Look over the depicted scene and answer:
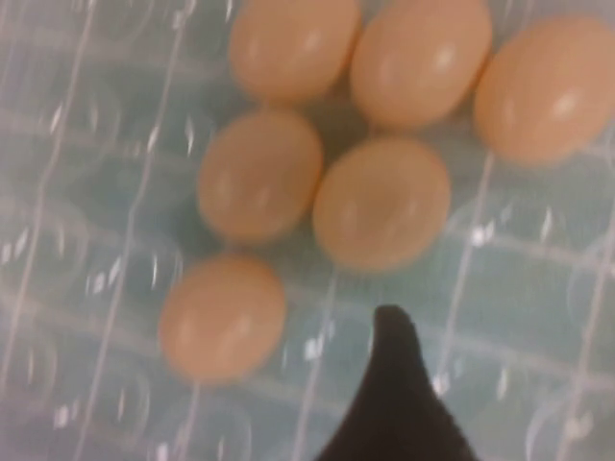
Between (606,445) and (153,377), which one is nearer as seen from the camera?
(606,445)

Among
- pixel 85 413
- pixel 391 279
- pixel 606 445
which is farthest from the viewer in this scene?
pixel 85 413

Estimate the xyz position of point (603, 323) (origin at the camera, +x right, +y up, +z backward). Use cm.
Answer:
(5.6, -1.6, -10.8)

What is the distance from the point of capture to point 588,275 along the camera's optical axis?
0.710ft

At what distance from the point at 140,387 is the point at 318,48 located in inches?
6.48

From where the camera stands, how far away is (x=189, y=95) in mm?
264

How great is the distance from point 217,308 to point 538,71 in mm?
137

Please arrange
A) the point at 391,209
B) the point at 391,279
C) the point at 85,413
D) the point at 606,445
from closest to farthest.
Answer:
1. the point at 606,445
2. the point at 391,209
3. the point at 391,279
4. the point at 85,413

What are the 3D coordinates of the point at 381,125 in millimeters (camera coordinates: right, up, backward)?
(33, 45, -231)

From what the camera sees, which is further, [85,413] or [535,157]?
[85,413]

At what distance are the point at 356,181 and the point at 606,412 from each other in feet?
0.383

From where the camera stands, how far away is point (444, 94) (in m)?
0.209

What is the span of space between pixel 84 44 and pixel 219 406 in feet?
0.591

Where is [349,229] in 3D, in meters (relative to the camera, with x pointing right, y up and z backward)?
(0.018, 0.003, -0.208)

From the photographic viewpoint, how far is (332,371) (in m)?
0.239

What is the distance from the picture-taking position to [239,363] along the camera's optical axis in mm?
216

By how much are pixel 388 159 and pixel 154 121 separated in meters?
0.119

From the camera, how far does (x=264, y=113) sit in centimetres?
23.2

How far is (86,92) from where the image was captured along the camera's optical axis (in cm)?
27.6

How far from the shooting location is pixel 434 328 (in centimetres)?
22.7

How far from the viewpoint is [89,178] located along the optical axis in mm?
273

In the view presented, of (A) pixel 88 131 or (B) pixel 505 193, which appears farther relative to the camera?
(A) pixel 88 131

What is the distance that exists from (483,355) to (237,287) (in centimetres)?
13.1
